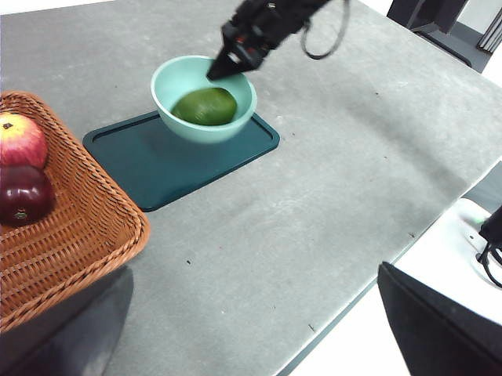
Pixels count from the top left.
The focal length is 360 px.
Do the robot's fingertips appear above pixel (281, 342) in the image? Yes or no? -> Yes.
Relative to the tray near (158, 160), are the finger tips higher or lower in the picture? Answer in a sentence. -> In the picture, the finger tips appear lower than the tray near (158, 160).
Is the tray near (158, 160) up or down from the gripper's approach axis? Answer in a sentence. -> It's down in the gripper's frame.
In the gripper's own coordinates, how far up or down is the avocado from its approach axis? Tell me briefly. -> 0.5 cm up in the wrist view.
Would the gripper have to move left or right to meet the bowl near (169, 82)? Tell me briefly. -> Left, as far as I can tell.
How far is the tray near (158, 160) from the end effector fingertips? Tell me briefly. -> Close to 41.6 cm.
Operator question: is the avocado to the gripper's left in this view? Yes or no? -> Yes.
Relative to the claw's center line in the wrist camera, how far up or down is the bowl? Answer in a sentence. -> Shift 3.6 cm up to line up.
